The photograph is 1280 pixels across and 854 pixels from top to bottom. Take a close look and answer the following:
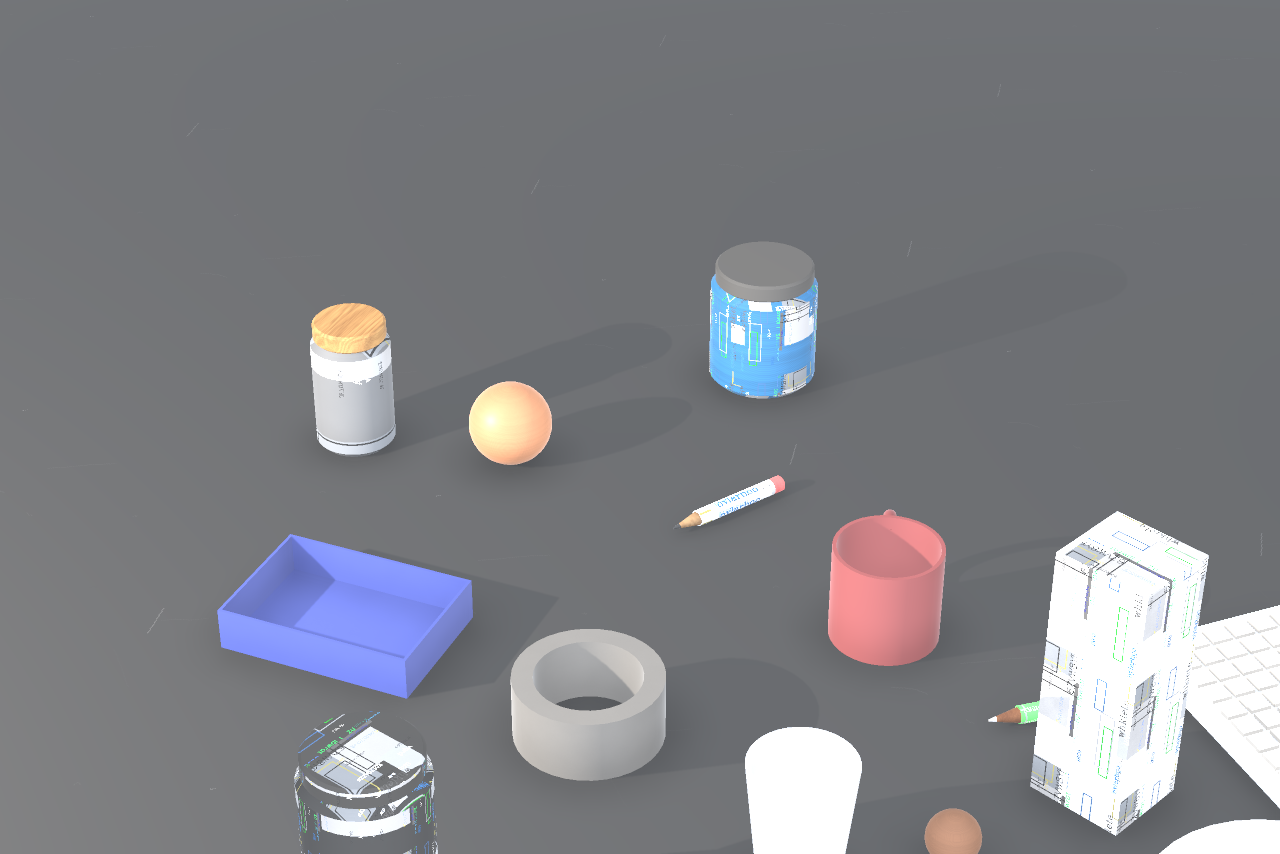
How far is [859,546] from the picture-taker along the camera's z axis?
71.33 inches

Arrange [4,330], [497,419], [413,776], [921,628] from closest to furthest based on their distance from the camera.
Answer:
[413,776]
[921,628]
[497,419]
[4,330]

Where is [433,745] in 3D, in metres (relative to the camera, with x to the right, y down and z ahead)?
(-0.141, 0.218, 1.702)

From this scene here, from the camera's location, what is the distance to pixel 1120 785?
5.259 feet

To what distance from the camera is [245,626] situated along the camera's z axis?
1774 mm

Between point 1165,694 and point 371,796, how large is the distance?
1.698ft

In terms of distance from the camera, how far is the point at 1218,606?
183.9 centimetres

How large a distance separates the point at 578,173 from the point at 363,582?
71.1 centimetres

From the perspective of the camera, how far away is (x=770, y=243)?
82.35 inches

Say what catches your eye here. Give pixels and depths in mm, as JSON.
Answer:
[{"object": "ball", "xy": [953, 833], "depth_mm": 1579}, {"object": "jar", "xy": [365, 787], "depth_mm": 1444}]

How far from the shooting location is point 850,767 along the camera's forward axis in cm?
153.8

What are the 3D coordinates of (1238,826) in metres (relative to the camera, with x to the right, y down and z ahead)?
(0.360, 0.240, 1.494)

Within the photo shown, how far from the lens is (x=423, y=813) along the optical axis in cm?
147.3

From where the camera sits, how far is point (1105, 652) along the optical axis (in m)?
1.566

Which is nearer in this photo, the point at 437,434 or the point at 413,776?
the point at 413,776

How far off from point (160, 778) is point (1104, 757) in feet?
2.055

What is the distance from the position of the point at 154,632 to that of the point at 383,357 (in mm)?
301

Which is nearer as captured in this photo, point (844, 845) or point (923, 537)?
point (844, 845)
